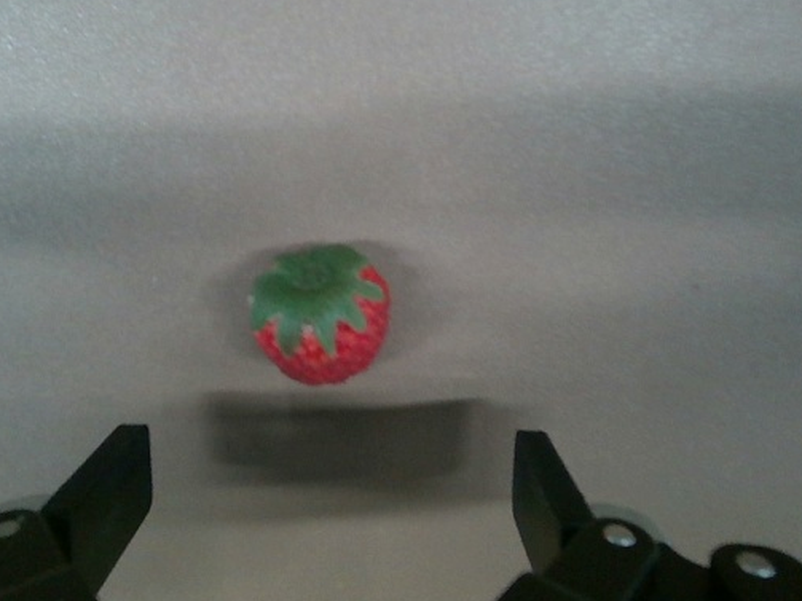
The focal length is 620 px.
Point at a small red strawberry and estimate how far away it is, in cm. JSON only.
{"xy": [319, 305], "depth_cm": 13.3}
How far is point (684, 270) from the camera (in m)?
0.154
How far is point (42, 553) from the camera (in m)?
0.097
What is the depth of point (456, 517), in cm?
16.8
